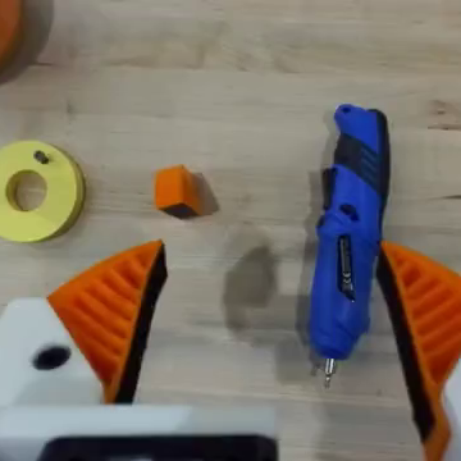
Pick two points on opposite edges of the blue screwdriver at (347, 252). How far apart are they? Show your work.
Physical size ≈ 22.5 cm
Opposite edges: (333, 372), (364, 109)
Size in the image = √((364 − 333)² + (372 − 109)²) = 265 px
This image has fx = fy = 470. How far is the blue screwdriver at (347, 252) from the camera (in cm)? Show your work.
Distance = focal length × physical size ÷ size in the image = 470 × 22.5 ÷ 265 = 39.9 cm
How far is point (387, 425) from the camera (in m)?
0.405
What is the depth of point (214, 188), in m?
0.423
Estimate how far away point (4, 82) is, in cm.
43.5
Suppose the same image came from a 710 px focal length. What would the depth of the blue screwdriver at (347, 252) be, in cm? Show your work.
Distance = focal length × physical size ÷ size in the image = 710 × 22.5 ÷ 265 = 60.3 cm
